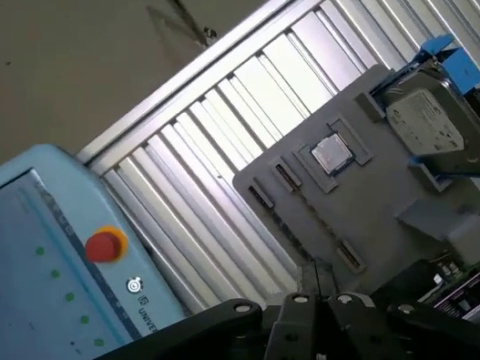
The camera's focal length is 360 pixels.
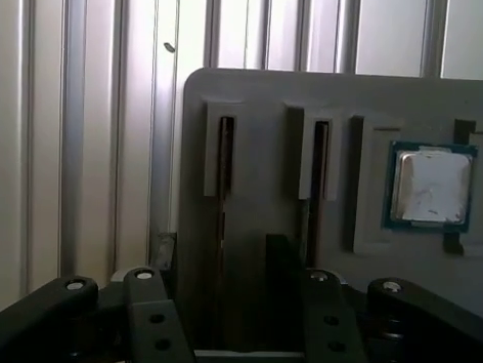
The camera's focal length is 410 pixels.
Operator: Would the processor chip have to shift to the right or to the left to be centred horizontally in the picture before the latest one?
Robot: left
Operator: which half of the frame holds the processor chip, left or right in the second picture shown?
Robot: right
